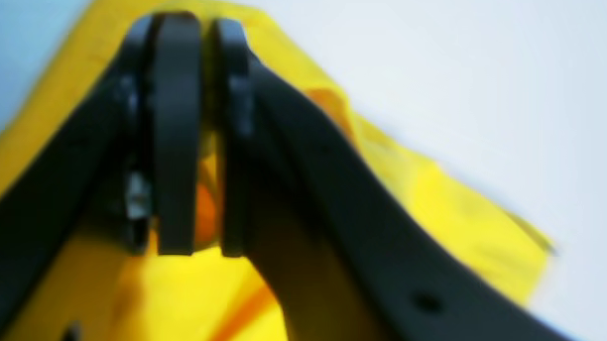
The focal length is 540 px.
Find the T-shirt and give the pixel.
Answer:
(167, 334)

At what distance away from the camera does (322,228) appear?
7.2 centimetres

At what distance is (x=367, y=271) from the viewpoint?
0.214 ft

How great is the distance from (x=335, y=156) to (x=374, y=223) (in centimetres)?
1.5

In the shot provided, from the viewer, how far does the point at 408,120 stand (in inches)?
10.86

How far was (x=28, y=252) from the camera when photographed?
0.201 ft

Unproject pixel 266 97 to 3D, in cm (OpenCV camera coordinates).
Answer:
(-0.7, -1.3, 9.3)

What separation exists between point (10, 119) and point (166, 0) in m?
0.089

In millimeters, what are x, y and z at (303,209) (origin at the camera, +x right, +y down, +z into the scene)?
(0, 5, 77)

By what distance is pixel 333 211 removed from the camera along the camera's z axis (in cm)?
7.4

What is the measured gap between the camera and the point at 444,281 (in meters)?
0.067

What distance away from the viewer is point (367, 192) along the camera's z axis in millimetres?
79

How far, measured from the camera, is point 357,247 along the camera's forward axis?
0.225 feet
